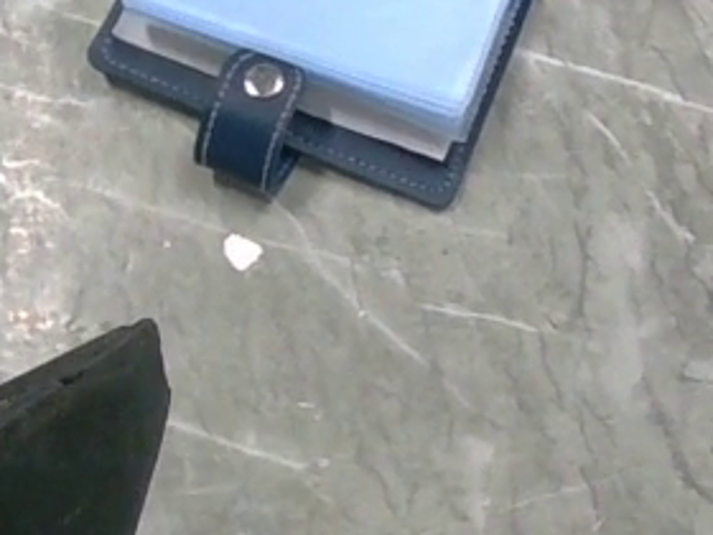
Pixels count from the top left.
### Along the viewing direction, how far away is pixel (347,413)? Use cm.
About 28.9 centimeters.

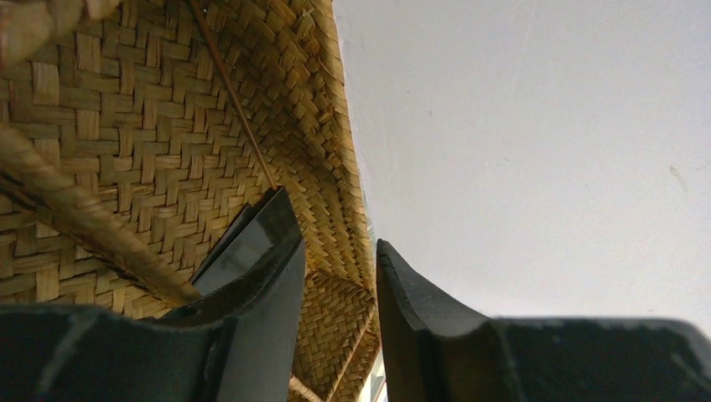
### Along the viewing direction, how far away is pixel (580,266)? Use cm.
About 30.4 centimeters.

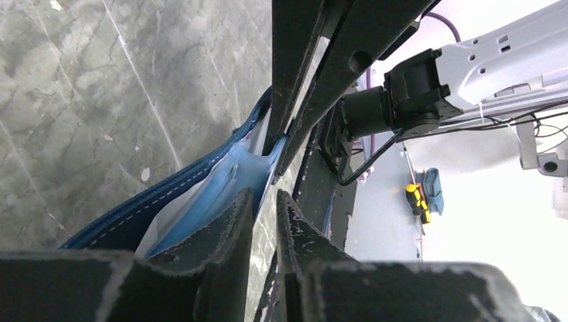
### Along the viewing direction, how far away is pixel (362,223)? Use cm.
About 48.1 centimeters.

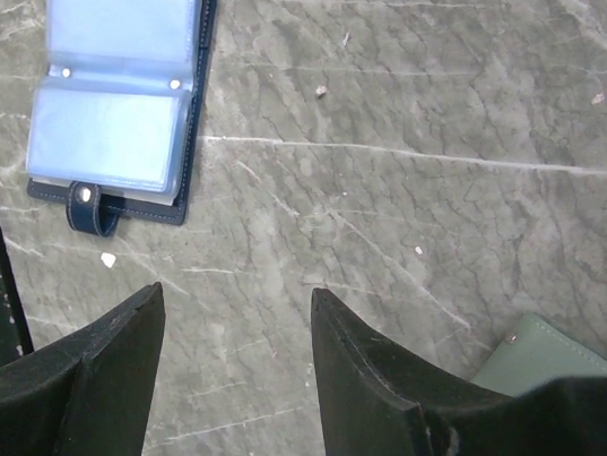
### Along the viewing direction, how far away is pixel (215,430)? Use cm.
About 28.7 centimeters.

